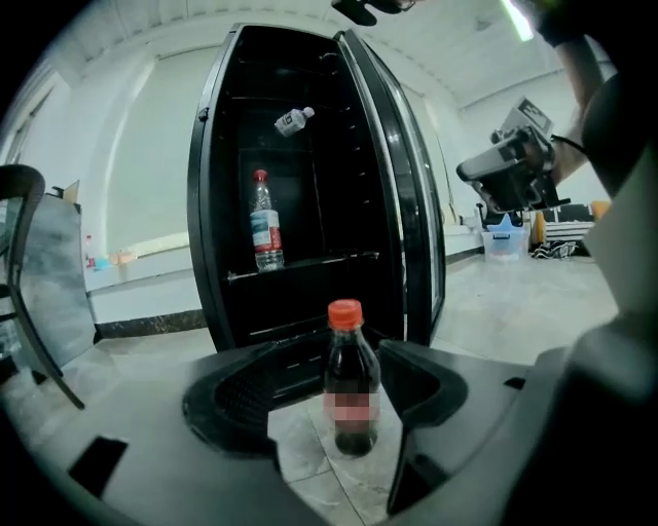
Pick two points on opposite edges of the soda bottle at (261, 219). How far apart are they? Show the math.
True size ~ 5.8 cm
Edges: (251, 221), (278, 218)
Size in the image = sqrt((278 - 251)**2 + (221 - 218)**2) = 27 px
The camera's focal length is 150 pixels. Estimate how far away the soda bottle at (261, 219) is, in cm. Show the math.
Depth = focal length * true size / size in the image = 150 * 5.8 / 27 = 32.2 cm
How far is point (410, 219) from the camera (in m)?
0.264
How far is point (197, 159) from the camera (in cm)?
15.8
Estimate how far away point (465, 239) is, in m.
1.452
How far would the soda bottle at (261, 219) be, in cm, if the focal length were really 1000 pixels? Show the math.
Depth = focal length * true size / size in the image = 1000 * 5.8 / 27 = 214.8 cm
